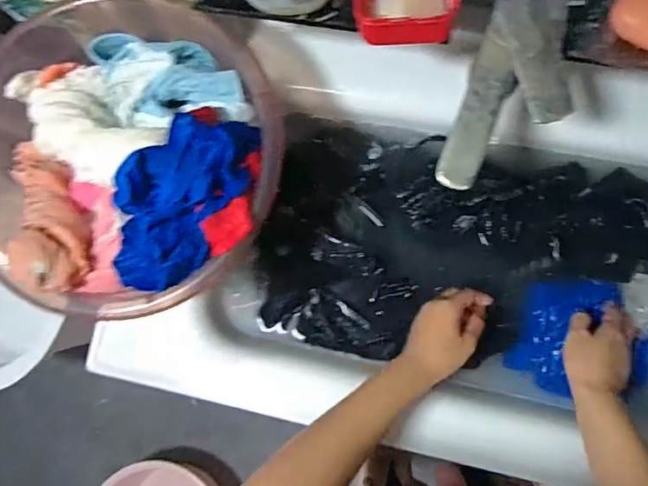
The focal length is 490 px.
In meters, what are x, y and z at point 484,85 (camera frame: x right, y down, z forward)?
(0.145, -0.142, 0.431)

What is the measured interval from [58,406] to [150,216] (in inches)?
40.39

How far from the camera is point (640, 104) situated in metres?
0.541

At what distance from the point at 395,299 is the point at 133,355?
335mm

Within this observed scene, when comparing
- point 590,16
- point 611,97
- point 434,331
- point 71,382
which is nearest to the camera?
point 590,16

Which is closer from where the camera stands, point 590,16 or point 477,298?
point 590,16

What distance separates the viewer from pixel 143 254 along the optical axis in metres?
0.483

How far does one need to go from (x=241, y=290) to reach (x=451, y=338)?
10.92 inches

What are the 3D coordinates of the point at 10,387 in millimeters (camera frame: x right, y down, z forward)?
(-689, 318, 1128)

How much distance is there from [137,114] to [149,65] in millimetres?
54

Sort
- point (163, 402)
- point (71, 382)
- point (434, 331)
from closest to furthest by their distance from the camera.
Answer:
point (434, 331) < point (71, 382) < point (163, 402)

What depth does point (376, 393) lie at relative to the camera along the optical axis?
1.532 feet

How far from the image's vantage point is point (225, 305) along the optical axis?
63.6cm

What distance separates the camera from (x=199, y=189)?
475mm

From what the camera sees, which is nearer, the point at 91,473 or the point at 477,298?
the point at 477,298

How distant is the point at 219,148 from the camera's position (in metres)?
0.469

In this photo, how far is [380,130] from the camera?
2.026 ft

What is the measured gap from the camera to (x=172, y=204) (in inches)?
18.86

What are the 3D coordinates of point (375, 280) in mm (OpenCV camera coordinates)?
(65, 47, 613)

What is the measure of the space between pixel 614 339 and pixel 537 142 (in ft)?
0.805

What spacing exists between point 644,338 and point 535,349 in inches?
5.20

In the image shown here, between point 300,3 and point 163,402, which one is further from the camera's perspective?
point 163,402

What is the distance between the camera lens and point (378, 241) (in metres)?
0.618
